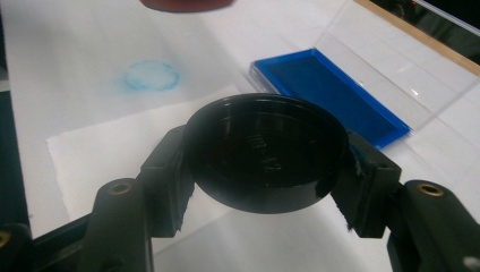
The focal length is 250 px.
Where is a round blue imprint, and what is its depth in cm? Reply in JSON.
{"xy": [151, 75], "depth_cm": 23.0}
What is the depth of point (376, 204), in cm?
7.2
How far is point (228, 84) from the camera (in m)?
0.24
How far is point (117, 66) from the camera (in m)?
0.23
